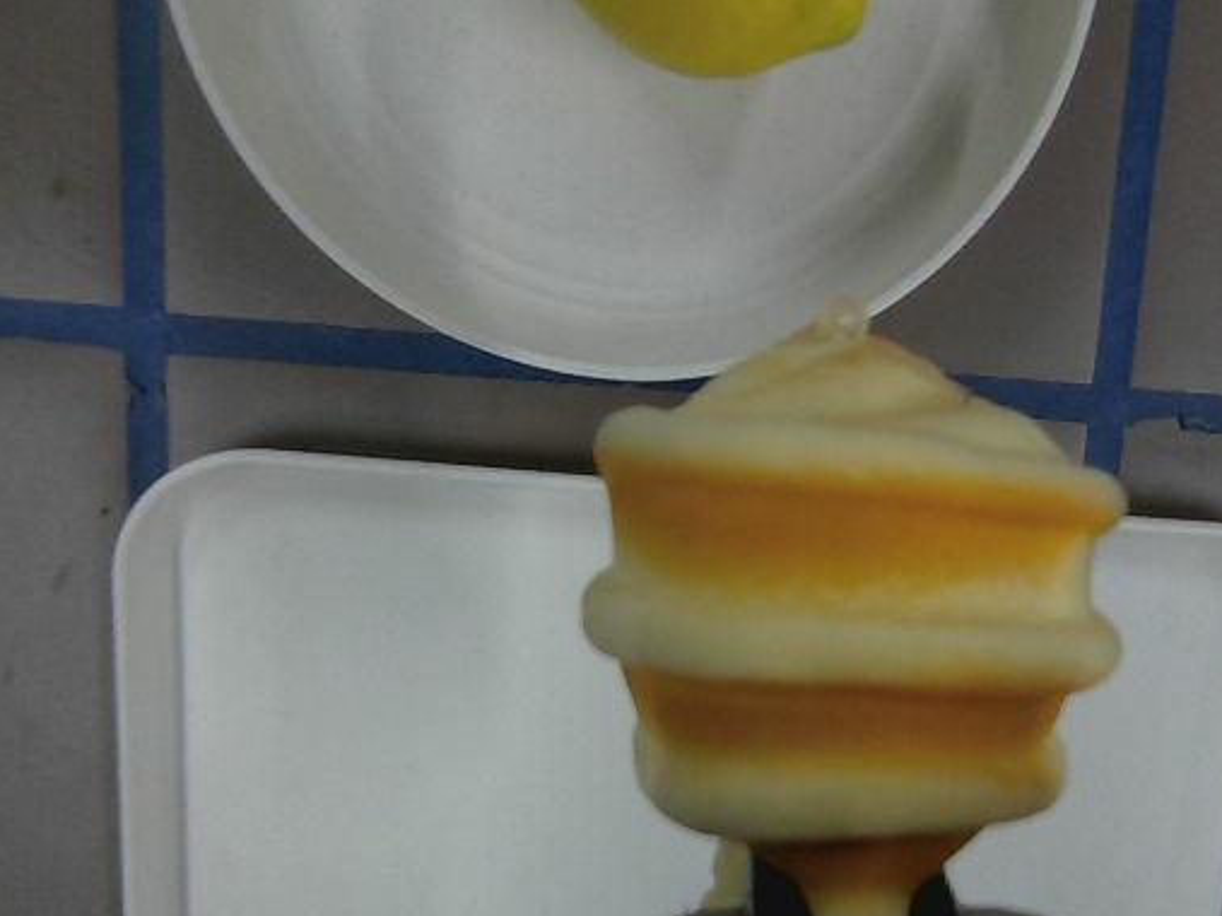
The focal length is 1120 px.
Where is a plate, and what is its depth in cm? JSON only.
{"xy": [579, 208], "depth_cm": 26.6}
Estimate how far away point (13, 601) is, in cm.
28.2
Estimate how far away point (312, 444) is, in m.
0.279
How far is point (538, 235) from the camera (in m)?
0.266
